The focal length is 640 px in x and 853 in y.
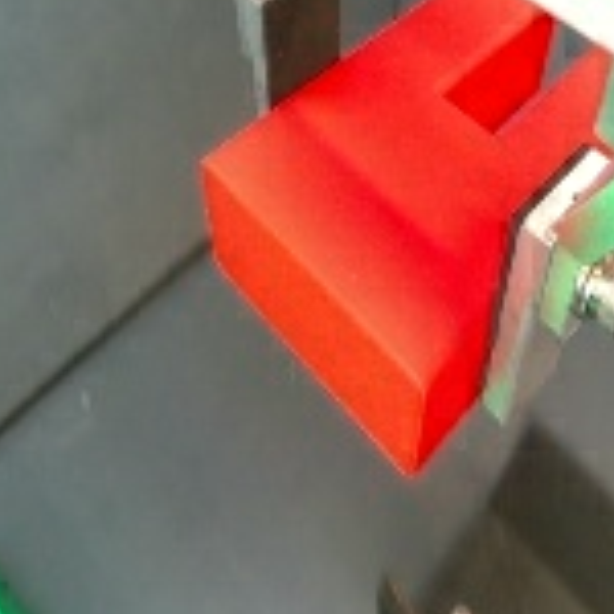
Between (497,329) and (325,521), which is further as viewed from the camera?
(325,521)

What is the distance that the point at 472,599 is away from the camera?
0.932 ft

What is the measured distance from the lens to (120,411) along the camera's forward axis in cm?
36.0

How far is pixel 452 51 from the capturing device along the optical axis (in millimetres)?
171

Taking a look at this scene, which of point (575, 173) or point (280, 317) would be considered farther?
point (280, 317)

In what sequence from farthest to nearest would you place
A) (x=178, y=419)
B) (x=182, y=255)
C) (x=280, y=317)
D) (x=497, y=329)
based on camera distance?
(x=182, y=255)
(x=178, y=419)
(x=280, y=317)
(x=497, y=329)

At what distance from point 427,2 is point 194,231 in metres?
0.24

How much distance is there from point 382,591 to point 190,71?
26.4cm

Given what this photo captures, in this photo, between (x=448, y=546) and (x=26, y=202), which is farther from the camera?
(x=26, y=202)

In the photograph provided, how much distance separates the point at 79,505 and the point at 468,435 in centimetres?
20.5

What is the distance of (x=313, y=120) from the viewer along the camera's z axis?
0.15 meters

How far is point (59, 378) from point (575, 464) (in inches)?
10.99

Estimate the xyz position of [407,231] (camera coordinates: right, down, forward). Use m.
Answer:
(0.021, -0.012, 0.136)

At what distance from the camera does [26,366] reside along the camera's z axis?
0.36 metres

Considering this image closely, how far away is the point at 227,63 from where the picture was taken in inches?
15.87

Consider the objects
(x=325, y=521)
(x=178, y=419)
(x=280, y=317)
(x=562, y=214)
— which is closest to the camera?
(x=562, y=214)

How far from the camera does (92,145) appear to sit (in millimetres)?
372

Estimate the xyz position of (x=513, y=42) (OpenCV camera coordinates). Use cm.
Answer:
(5.7, -5.4, 17.7)

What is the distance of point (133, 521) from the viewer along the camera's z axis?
0.33 m

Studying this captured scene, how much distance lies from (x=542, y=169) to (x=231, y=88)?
0.29m

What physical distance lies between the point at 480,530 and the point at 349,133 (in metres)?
0.20

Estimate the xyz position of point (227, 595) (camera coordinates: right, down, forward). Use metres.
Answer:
(-0.039, 0.105, 0.305)

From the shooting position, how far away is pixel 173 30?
0.39m
